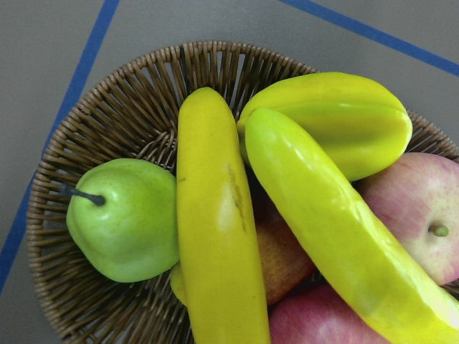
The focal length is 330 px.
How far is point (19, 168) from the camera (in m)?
0.23
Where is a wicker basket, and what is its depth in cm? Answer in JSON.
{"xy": [125, 117], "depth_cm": 22.9}
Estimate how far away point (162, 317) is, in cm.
23.6
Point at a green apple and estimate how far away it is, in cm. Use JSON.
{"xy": [122, 223], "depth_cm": 16.2}
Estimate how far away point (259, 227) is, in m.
0.20
